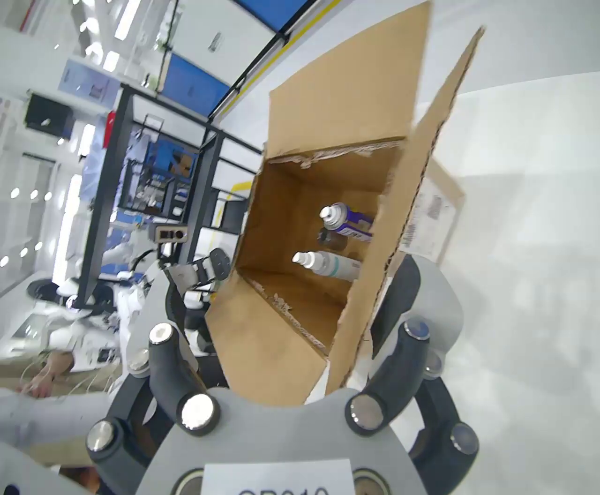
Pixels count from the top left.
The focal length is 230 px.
The camera is separated from the surface at <45, 296> by 1.334 m.
The surface at <524, 249> lies at a distance from the surface at <520, 438> of about 0.197 m.
The depth of the surface at <348, 14> is 1.451 m.
